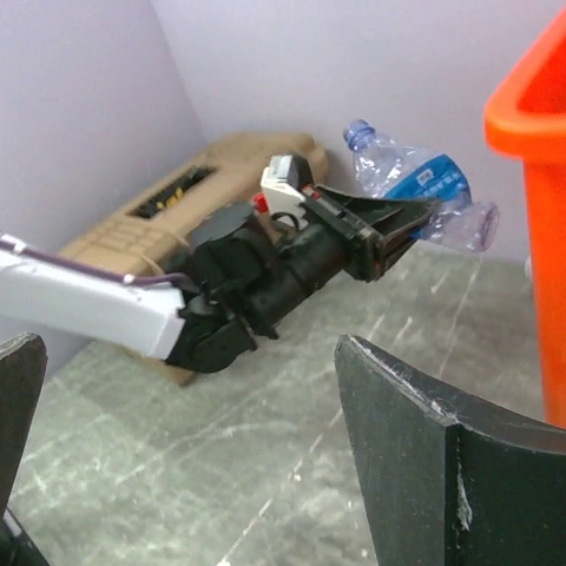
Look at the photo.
### Can you tell me which way the gripper should slide sideways to line up with the blue label seen at (438, 182)?
right

### Horizontally speaking, does the blue-capped bottle seen at (403, 171) need to move left or right to be in the middle of the image?
left

